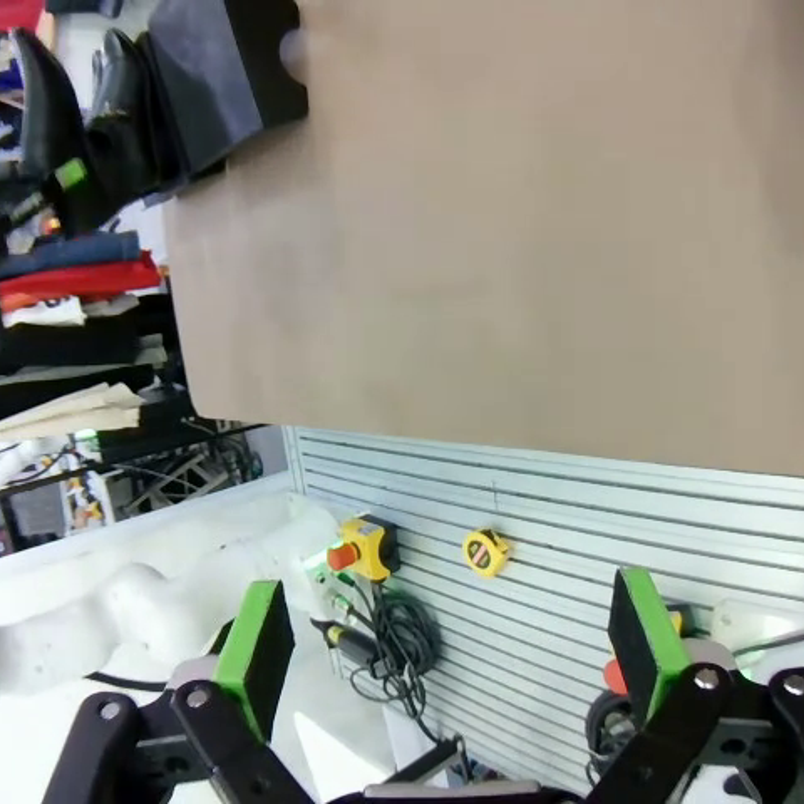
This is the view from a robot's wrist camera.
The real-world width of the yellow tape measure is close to 60 mm.
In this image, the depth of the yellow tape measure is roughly 759 mm.
